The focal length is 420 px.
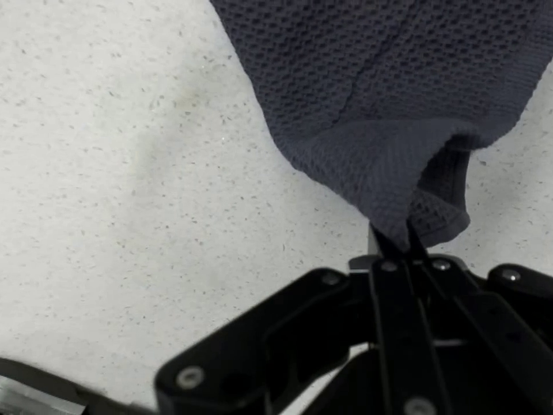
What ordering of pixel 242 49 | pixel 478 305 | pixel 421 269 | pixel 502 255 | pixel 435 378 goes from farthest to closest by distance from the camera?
pixel 502 255
pixel 242 49
pixel 421 269
pixel 478 305
pixel 435 378

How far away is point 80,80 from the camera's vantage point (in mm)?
256

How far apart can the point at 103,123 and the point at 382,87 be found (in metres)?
0.17

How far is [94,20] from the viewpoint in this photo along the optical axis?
9.30 inches

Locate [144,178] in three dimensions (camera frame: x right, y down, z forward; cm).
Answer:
(-8.7, -1.9, 29.0)

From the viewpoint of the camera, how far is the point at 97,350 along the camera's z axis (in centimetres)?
40.0

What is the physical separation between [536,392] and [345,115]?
187 mm

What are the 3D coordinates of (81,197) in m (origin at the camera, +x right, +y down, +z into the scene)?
(-0.134, -0.007, 0.305)

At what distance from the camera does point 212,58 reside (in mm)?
239

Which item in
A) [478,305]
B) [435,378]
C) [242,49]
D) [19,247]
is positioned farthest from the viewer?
[19,247]

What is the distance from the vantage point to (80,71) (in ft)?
0.83

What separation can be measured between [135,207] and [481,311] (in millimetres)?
258

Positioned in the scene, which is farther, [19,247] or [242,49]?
[19,247]

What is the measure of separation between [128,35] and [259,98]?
0.08 m

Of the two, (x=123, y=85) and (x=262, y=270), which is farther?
(x=262, y=270)

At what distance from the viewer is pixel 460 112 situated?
0.23 meters

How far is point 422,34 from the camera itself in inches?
8.16

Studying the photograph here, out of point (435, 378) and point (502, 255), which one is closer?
point (435, 378)

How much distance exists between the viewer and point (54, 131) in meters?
0.28

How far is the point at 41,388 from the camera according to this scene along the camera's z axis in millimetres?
409

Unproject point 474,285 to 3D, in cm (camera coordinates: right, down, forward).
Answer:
(5.4, 2.1, 11.0)

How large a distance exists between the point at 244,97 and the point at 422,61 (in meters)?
0.10

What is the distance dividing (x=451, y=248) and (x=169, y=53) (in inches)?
8.81
